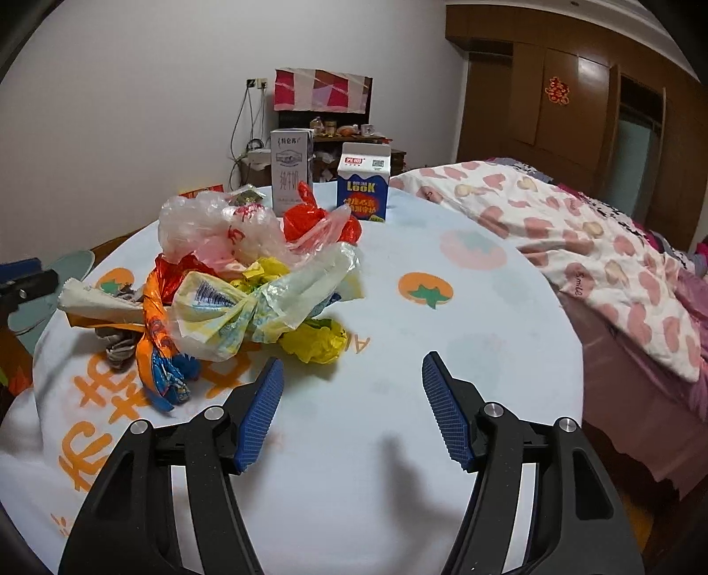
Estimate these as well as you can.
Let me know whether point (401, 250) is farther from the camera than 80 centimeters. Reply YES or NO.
NO
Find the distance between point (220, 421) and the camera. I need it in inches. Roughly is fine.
Depth: 3 inches.
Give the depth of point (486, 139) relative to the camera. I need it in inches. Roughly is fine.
Roughly 125 inches.
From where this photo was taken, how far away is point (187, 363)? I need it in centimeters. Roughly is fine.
It's roughly 15 centimeters from the lens.
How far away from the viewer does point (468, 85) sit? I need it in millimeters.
Somewhere near 2988 millimeters.
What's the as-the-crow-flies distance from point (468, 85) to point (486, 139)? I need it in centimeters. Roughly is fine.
Approximately 96 centimeters.
